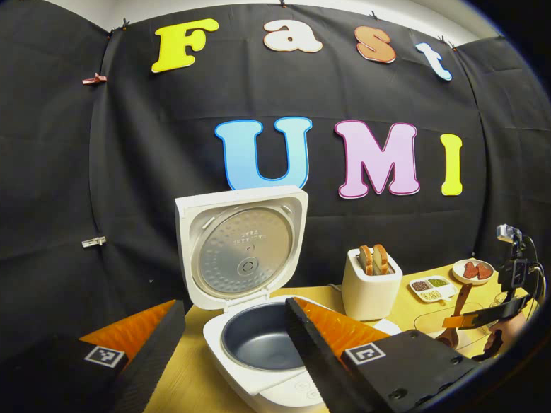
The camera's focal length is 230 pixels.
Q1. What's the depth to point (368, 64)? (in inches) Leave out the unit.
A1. 27.7

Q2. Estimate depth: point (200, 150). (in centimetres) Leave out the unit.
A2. 73.1

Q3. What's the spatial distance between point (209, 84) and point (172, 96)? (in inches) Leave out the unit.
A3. 5.9

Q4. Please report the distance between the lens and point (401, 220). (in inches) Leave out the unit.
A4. 31.8

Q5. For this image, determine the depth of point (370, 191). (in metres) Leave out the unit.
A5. 0.787

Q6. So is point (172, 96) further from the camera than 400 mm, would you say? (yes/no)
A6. yes

